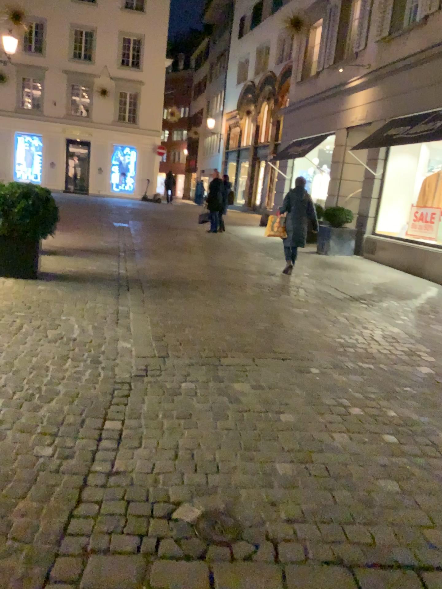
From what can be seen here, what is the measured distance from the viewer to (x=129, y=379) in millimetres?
3113

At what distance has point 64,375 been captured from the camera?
3039 mm

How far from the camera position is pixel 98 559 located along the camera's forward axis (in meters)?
1.66

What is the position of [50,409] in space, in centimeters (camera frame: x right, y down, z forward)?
(-89, 64, 259)

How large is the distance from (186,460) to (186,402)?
609 millimetres

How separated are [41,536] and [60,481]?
0.31 meters

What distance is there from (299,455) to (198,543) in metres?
0.79

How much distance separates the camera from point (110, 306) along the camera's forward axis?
4.71m

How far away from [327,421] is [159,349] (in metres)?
1.43

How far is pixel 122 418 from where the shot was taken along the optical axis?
2615 mm

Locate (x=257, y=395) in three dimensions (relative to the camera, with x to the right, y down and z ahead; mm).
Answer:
(235, 672, 3062)

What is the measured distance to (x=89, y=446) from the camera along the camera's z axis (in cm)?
231

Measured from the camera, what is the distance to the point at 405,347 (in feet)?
14.3

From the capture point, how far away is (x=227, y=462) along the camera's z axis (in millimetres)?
2299

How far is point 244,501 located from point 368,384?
170cm

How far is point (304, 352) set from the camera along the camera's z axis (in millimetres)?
3986

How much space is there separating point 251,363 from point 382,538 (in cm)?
182

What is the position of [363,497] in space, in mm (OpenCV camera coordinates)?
(624, 908, 2133)
